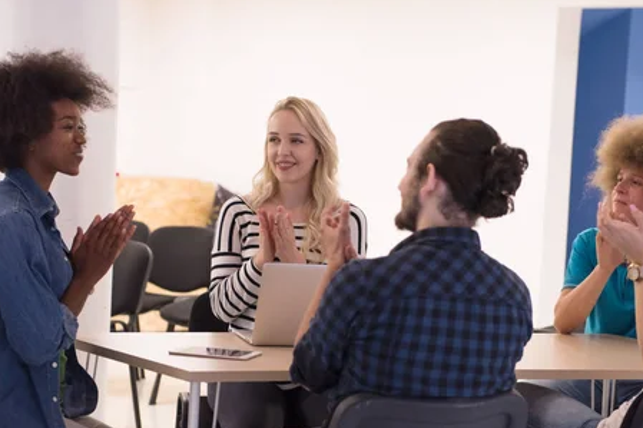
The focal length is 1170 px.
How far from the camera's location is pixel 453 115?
845 cm

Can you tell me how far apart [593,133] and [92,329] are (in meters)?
5.71

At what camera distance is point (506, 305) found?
2351 mm

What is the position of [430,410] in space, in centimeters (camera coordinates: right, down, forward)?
(21, 38, 223)

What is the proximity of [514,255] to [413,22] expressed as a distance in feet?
6.09

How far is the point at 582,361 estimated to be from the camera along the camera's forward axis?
300 cm

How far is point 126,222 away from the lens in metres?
2.75

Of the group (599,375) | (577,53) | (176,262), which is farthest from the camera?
(577,53)

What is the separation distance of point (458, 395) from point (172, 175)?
24.1ft

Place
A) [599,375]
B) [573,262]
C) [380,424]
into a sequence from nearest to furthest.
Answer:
[380,424] → [599,375] → [573,262]

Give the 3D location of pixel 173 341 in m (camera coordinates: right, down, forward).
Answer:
(-0.39, 0.33, 3.07)

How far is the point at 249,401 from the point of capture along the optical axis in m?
3.21

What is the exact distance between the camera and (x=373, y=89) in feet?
28.6

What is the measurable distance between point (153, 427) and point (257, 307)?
267 centimetres

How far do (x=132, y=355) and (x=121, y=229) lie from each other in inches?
11.9

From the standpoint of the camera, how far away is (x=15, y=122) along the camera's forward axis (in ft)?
8.83

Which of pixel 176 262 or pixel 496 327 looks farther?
pixel 176 262

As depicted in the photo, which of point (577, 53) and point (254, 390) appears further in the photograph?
point (577, 53)

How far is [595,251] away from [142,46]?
6.53 meters

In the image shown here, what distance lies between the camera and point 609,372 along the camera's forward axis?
2901mm

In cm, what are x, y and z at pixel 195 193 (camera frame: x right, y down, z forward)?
(-96, -15, 889)

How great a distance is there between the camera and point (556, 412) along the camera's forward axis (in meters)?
2.89

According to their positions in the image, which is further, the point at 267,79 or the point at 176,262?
the point at 267,79
